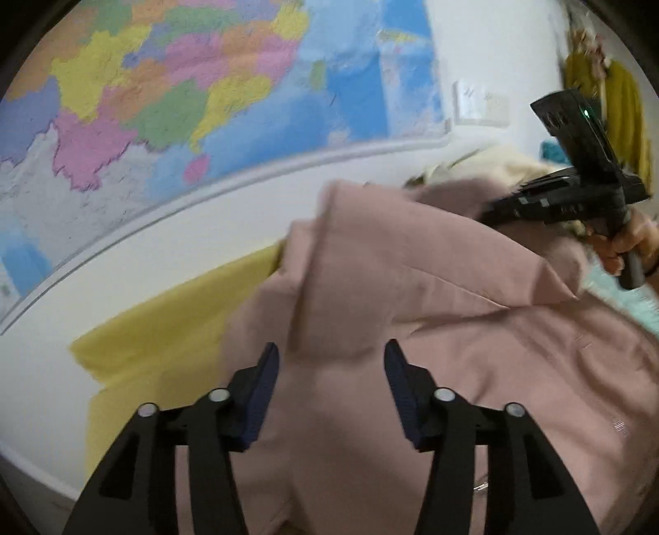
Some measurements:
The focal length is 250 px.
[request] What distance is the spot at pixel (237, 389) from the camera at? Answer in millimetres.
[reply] 80 mm
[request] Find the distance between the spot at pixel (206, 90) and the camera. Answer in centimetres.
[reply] 19.7 cm
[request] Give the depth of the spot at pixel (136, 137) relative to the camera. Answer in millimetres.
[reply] 182 mm
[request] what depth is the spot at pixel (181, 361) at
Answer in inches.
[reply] 10.5 in
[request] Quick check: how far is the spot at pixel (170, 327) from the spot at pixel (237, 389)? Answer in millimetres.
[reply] 289 mm
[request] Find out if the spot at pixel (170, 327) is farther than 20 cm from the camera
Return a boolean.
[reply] true
